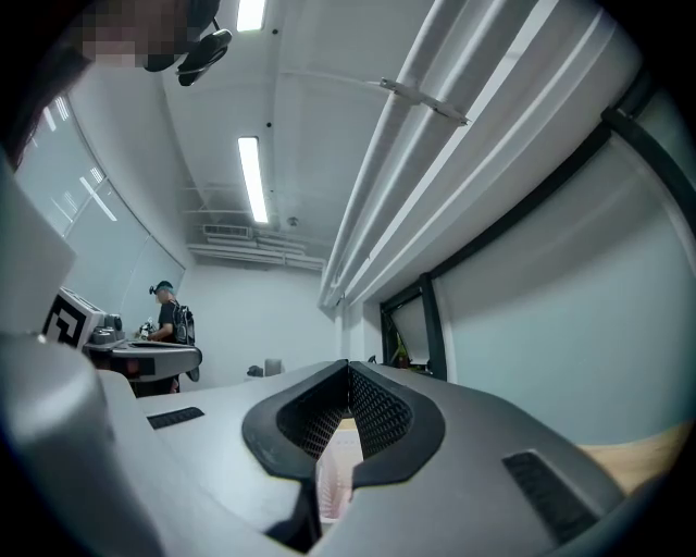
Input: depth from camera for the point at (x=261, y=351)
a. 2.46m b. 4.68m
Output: a
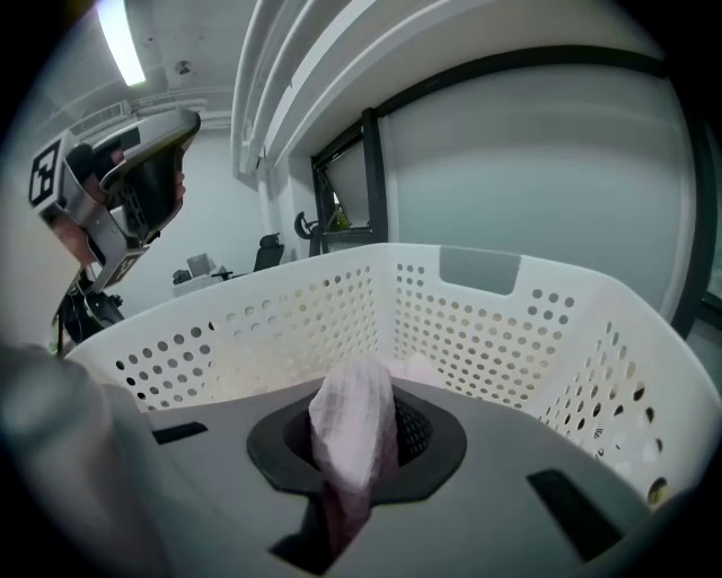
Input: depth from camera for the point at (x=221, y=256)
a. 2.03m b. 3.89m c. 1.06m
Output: a
